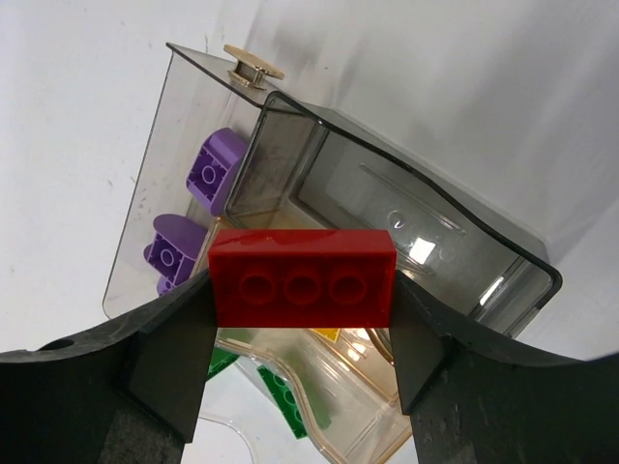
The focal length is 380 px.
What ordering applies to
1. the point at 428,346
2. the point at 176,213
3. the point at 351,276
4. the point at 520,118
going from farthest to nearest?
the point at 176,213 → the point at 520,118 → the point at 351,276 → the point at 428,346

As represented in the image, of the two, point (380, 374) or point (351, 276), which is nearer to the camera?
point (351, 276)

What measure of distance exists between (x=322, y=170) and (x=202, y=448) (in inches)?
12.31

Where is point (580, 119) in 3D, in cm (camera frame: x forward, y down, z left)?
(18.8, -5.5, -13.1)

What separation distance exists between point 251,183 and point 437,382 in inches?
6.78

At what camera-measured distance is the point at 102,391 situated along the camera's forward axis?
0.067m

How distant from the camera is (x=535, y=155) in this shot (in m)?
0.200

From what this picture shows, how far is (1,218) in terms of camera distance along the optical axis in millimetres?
506

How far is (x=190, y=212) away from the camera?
0.329 meters

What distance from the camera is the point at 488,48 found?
0.200 meters

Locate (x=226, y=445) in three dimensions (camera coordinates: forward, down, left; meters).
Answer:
(0.362, 0.208, 0.088)

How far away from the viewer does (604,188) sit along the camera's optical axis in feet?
0.619

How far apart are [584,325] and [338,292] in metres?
0.158

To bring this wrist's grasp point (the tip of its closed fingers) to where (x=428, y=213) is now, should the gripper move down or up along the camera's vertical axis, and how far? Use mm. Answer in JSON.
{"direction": "up", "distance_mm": 29}

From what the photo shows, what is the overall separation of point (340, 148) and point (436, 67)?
0.245 ft

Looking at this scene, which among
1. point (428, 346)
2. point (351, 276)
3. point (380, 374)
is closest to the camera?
point (428, 346)

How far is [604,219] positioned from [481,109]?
8.5 centimetres

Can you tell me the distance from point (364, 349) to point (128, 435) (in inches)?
8.22

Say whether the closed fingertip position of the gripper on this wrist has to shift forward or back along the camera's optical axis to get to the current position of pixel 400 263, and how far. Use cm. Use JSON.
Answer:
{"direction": "forward", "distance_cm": 9.7}

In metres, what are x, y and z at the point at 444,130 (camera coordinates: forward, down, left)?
(0.219, -0.057, -0.073)

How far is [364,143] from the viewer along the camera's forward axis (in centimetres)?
19.7

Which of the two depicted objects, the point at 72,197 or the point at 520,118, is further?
the point at 72,197

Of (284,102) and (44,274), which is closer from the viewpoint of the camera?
(284,102)

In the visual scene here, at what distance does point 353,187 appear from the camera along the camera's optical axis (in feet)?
0.827

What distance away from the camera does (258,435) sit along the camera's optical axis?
0.339m

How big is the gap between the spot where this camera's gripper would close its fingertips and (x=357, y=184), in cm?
11.6

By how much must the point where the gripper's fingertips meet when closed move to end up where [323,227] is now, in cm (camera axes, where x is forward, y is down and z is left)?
(11.5, -2.0, -1.0)
